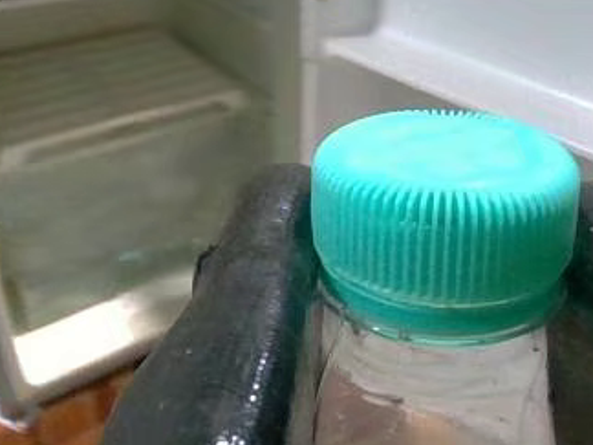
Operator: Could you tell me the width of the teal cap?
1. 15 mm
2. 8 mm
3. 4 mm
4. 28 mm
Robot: 4. 28 mm
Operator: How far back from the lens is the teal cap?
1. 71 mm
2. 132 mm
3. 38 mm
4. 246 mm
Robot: 1. 71 mm
